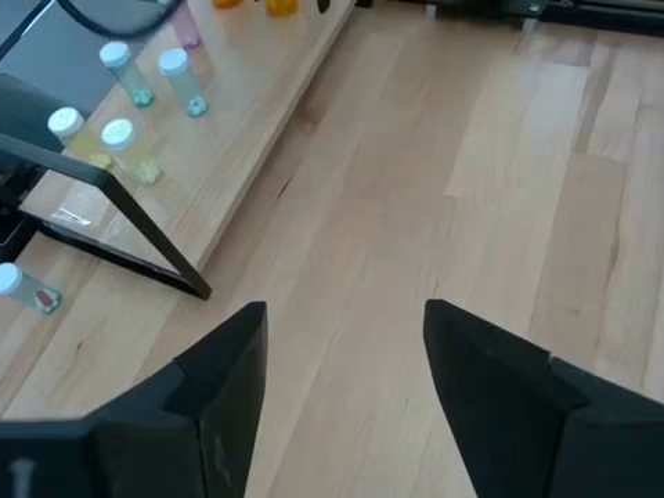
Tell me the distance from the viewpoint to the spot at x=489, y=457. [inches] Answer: 3.3 inches.
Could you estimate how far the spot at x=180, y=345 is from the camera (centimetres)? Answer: 37.8 centimetres.
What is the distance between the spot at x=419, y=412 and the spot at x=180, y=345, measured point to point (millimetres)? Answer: 203 millimetres.
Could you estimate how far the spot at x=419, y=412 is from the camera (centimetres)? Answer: 33.6 centimetres.
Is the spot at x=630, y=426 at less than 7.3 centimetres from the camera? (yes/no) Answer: Yes.
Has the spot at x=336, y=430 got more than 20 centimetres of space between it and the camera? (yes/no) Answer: Yes.
